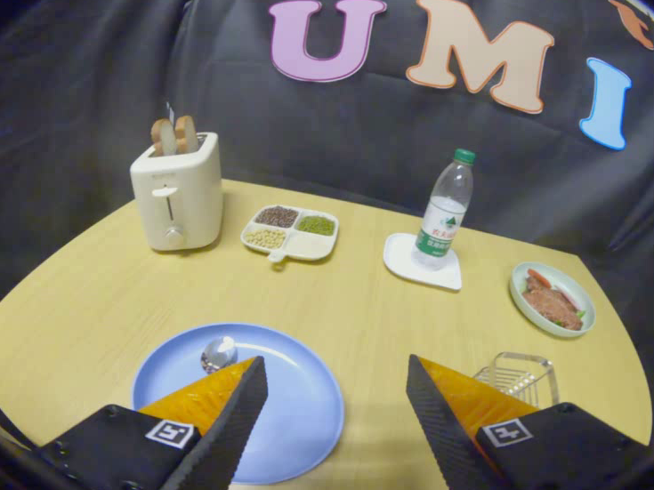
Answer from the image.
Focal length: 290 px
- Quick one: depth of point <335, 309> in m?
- roughly 0.386 meters
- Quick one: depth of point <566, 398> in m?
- roughly 0.241 meters
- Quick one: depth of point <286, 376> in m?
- roughly 0.279 meters
